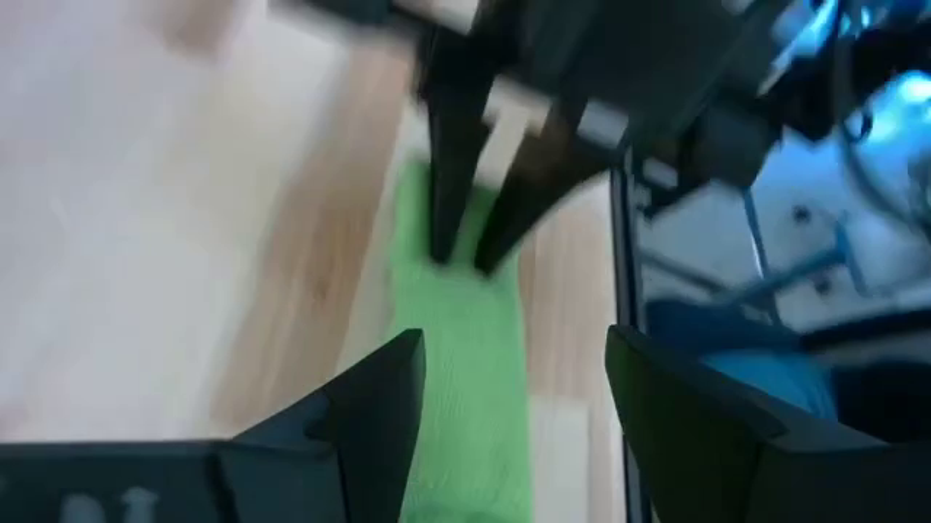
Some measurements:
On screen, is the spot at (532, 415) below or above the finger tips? below
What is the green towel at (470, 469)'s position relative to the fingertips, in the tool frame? 1.0cm to the left, then 8.7cm down, then 5.4cm forward
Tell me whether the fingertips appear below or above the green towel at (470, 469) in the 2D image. above
